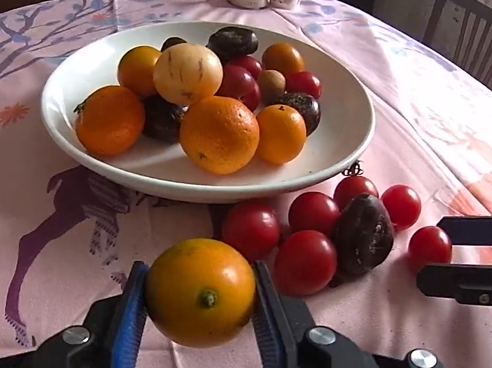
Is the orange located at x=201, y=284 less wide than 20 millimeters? no
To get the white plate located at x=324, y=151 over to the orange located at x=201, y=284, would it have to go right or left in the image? left
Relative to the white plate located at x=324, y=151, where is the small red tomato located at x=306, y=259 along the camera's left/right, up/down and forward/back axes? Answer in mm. left by 39, down by 59, back by 78
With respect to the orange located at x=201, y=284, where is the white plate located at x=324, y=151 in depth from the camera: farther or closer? farther
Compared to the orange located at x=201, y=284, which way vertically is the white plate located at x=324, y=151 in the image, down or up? up
